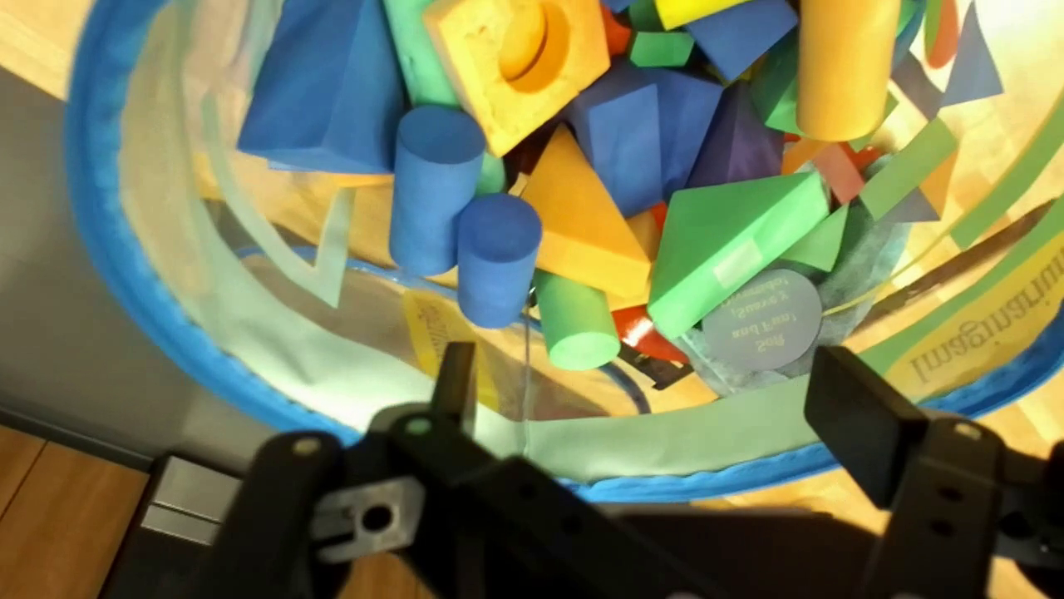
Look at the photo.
- the rounded blue block @ [441, 142] longest dimension: 80 millimetres
- the rounded blue block @ [441, 142] camera range: 260 millimetres
- the rounded blue block @ [441, 142] width, estimated: 33 millimetres
- distance from camera to the cylinder @ [848, 30]: 259 millimetres
